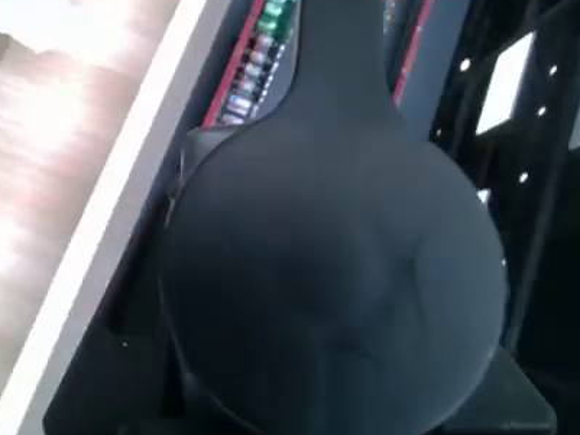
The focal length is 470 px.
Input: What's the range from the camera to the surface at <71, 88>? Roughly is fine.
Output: Approximately 516 mm
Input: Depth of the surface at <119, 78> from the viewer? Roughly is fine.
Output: Approximately 530 mm
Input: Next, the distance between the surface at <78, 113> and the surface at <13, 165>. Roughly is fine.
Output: Approximately 94 mm
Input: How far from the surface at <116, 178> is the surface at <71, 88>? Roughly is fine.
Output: Approximately 184 mm
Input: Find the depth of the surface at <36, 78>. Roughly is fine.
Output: Approximately 507 mm
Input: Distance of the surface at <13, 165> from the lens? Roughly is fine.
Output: Approximately 486 mm
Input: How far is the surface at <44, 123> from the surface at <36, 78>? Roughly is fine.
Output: Approximately 55 mm
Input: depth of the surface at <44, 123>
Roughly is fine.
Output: Approximately 501 mm
